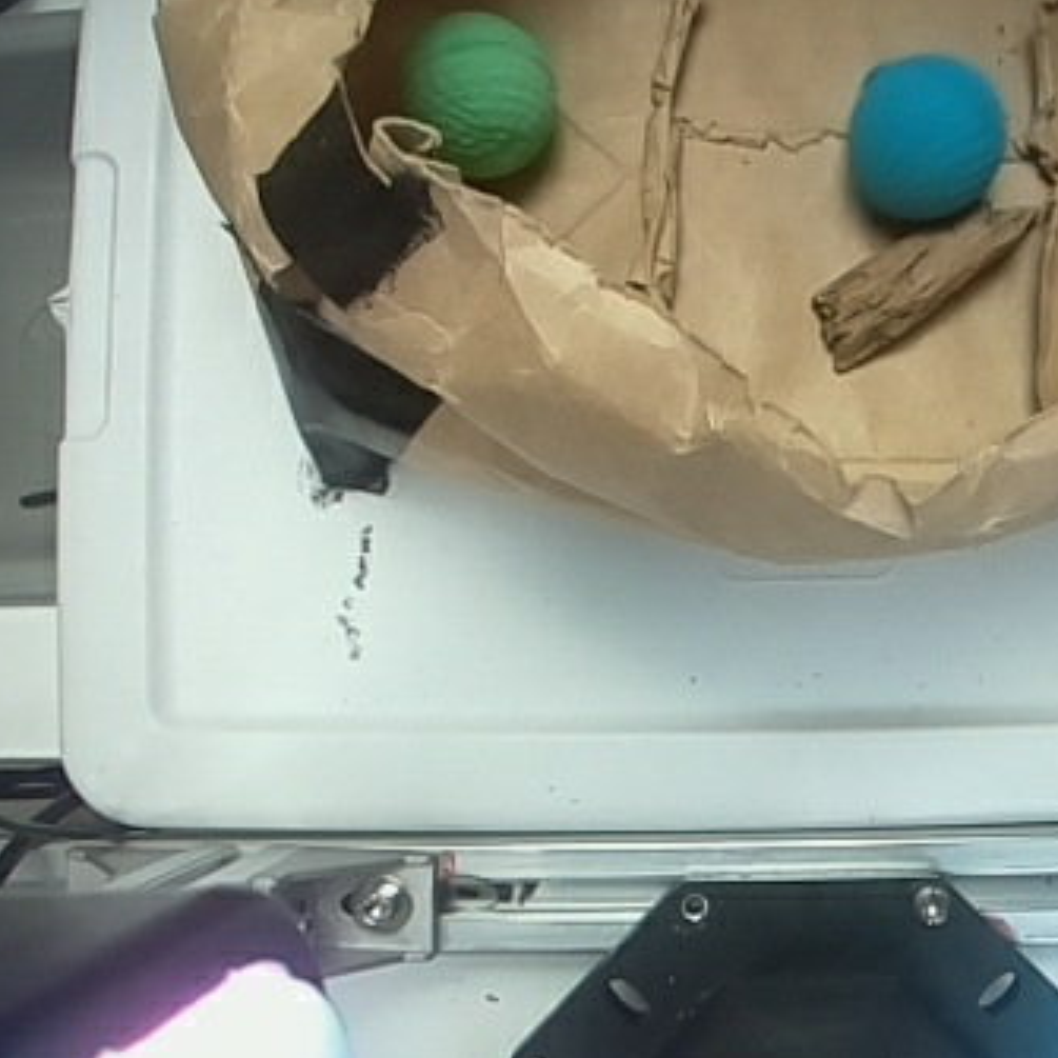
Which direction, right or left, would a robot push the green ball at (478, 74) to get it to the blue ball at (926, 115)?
right
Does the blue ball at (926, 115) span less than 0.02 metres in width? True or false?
false
